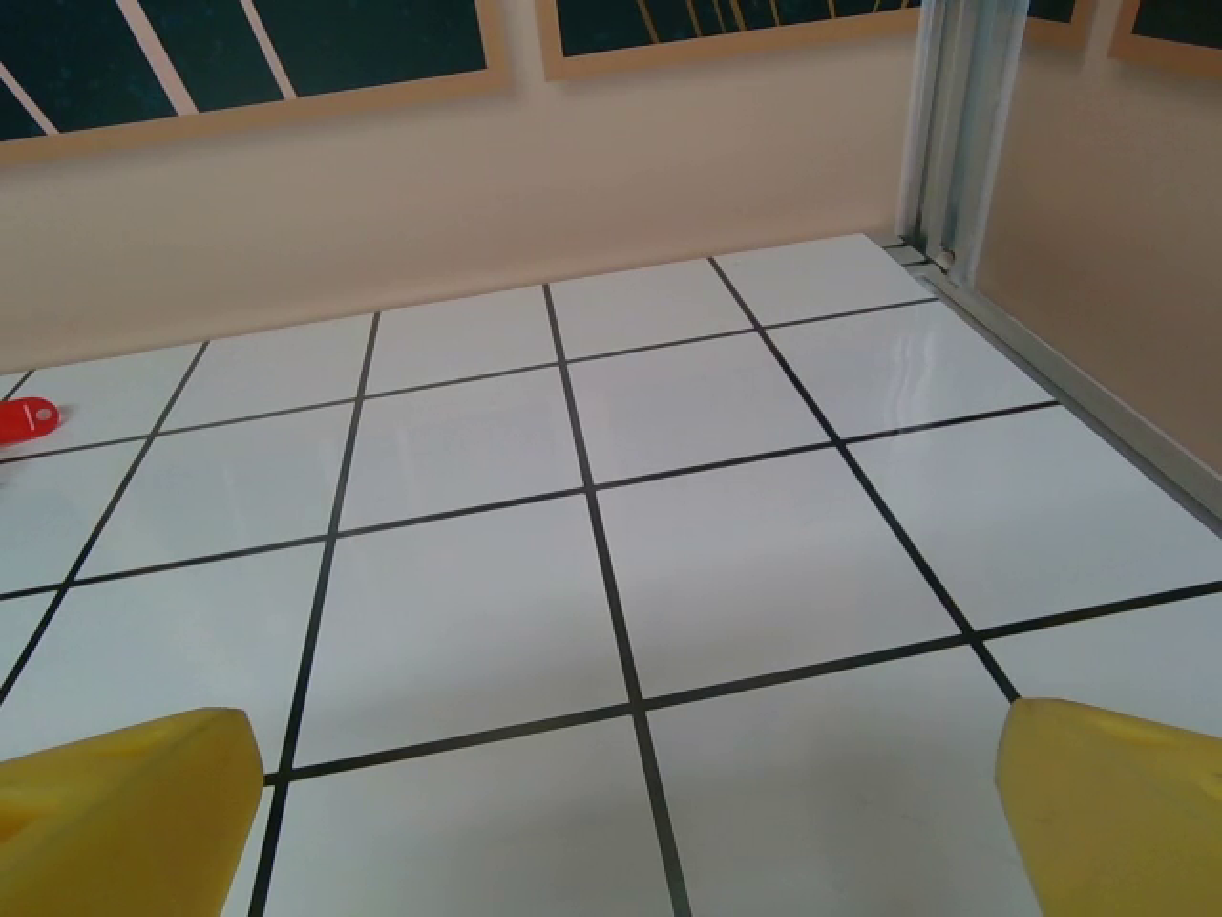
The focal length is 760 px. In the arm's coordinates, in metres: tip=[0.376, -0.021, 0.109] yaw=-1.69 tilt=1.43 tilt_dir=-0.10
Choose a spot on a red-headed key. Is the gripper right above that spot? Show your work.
Red-headed key: at (41, 419)
Where the gripper would land: below the picture
Error right in the picture ~ -0.298 m
Error up in the picture ~ 0.259 m
Picture right, in the arm's axes = (cos(yaw), sin(yaw)) = (cos(-1.69), sin(-1.69)) = (-0.119, -0.993)
Picture up, in the arm's axes = (-sin(yaw), cos(yaw)) = (0.993, -0.119)
Move = error right * picture right + error up * picture up = -0.298 * (-0.119, -0.993) + 0.259 * (0.993, -0.119) = (0.293, 0.265) m
New position = tip + move = (0.376, -0.021) + (0.293, 0.265) = (0.669, 0.244) m
Length of the move = sqrt(0.293**2 + 0.265**2) = 0.395 m
Lined up (within 0.02 m)? 0.395 >= 0.02, so no
